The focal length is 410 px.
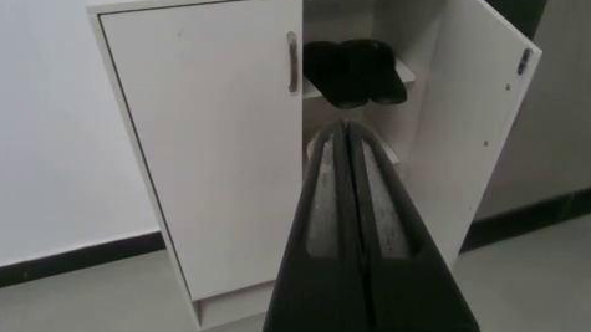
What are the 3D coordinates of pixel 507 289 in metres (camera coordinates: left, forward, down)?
(-0.493, 0.947, 0.287)

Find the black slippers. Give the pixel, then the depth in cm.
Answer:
(353, 69), 64.5 cm

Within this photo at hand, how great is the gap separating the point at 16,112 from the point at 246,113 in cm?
44.4

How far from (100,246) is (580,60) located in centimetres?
103.0

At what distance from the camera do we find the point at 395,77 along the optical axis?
0.632 m

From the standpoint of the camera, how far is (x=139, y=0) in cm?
40.4

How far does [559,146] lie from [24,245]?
1135mm

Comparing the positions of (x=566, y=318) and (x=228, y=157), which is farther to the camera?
(x=566, y=318)

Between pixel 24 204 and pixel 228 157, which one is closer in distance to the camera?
pixel 228 157

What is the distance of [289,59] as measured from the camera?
1.639 ft

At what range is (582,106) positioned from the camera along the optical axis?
75.8 cm

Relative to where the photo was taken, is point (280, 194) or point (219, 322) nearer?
point (280, 194)

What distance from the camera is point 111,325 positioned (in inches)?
34.94

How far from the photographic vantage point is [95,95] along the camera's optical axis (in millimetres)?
725

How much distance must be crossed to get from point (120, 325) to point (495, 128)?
819mm

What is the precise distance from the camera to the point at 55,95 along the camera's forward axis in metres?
0.706

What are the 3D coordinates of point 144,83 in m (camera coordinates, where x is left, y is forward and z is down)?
(0.168, 0.464, -0.092)

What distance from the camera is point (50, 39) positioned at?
647 mm
